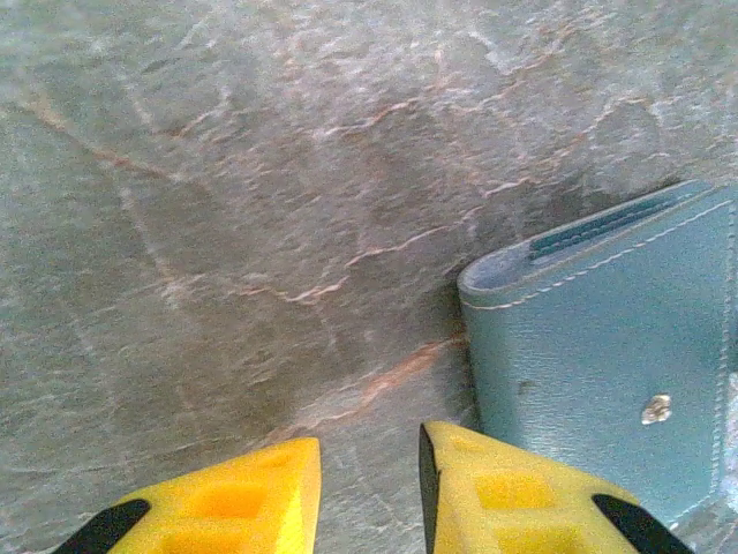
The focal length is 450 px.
What is the distance between the wallet seen at (611, 335) and pixel (477, 260), measured point to point?
=> 3.3 cm.
I want to know how far pixel (400, 264) is from pixel (362, 188).
=> 1.9 cm.
Please tell me the depth of the wallet seen at (611, 335) as seen from the camera.
=> 9.9 cm.
Is pixel (588, 62) nearer the camera than pixel (300, 45), or is it the reverse?
=> Pixel (300, 45).
Depth of pixel (362, 188) from the viewer?
=> 9.0 cm.
I'm wondering how far pixel (300, 45) is from pixel (588, 62).
=> 6.5 cm.
How far apart, point to point, are pixel (524, 59) and pixel (117, 319)?
=> 9.4 cm.
Tell me the distance from the camera to pixel (477, 260).
=> 10.5 cm.
